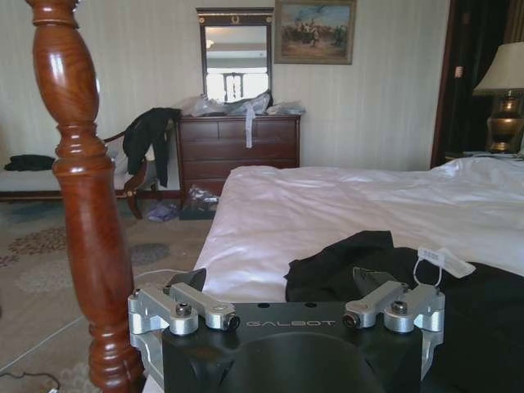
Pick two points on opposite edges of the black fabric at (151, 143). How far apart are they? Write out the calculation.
Physical size ≈ 39.9 cm
Edges: (123, 138), (168, 147)
Size in pixels = √((168 − 123)² + (147 − 138)²) = 46 px
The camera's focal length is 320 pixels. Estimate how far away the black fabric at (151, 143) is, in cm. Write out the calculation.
Distance from the camera = focal length × physical size / size in pixels = 320 × 39.9 / 46 = 277.6 cm
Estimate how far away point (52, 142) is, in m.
3.40
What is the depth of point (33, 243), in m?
2.35
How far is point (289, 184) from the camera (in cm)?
132.6
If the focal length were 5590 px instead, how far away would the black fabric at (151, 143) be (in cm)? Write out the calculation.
Distance from the camera = focal length × physical size / size in pixels = 5590 × 39.9 / 46 = 4848.7 cm
